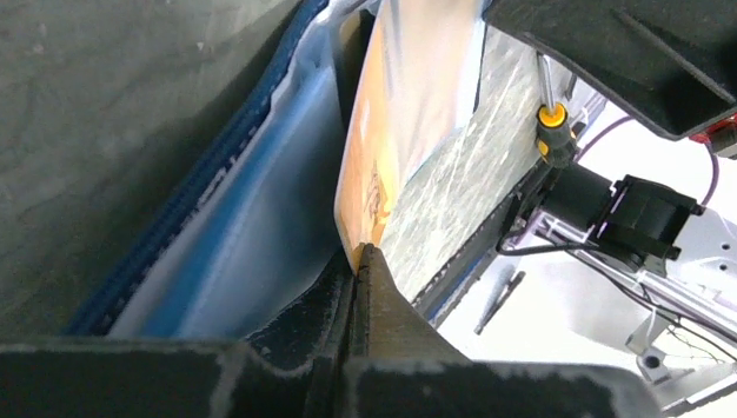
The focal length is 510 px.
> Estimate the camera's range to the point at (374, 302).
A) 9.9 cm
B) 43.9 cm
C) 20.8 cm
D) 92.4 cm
A
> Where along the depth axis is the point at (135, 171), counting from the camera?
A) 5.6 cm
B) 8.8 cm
B
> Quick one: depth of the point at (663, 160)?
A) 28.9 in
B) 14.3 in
A
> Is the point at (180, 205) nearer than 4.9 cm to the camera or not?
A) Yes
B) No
B
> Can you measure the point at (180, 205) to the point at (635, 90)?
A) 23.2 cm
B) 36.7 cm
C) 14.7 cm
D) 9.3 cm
C
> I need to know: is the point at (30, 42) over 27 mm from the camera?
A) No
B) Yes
B
